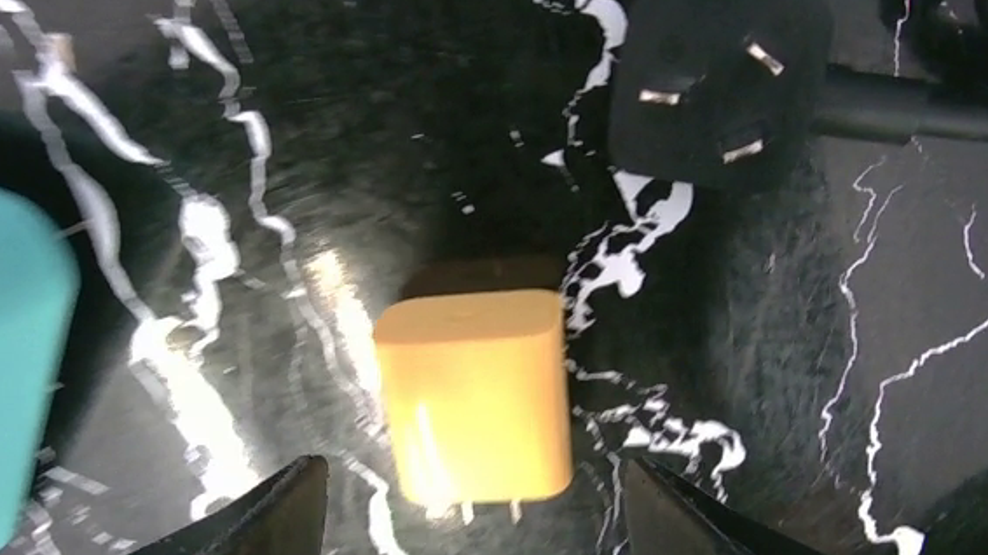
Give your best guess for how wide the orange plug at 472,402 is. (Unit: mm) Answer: approximately 40 mm
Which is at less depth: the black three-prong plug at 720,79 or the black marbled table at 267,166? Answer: the black three-prong plug
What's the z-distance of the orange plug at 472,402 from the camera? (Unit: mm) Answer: approximately 147 mm
